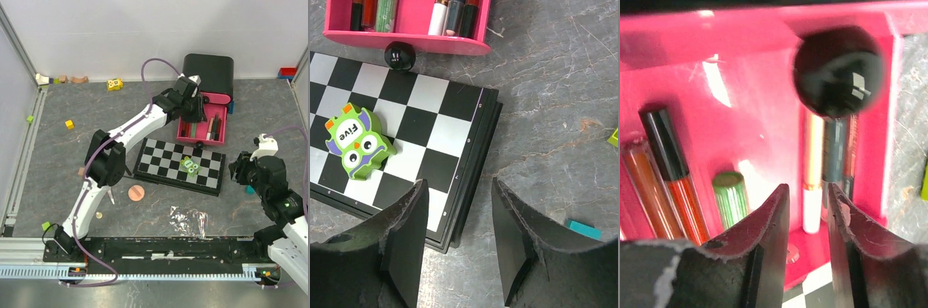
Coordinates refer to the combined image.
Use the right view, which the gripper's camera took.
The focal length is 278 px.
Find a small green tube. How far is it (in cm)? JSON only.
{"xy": [730, 198], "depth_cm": 16.1}
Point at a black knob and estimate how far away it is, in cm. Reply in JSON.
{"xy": [837, 71], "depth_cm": 8.0}
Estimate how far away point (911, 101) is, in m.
0.328
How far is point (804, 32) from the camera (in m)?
0.085
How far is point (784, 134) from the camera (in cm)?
18.1
